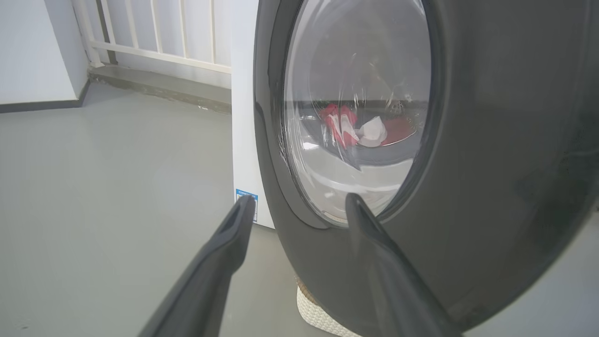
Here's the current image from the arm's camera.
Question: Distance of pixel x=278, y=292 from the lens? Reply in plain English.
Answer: Estimated at 539 mm.

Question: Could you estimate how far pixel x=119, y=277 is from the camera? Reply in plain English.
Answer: Somewhere near 506 mm.

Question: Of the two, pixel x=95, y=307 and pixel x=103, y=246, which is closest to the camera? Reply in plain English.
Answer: Pixel x=95, y=307 is closest.

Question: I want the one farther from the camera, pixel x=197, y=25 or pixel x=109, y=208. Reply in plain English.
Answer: Pixel x=197, y=25.

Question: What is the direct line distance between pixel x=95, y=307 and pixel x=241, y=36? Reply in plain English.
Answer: Close to 616 mm.

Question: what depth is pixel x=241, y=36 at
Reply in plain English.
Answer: Around 402 mm.

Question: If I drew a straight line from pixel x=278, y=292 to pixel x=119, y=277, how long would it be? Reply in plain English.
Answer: Around 370 mm, point to point.

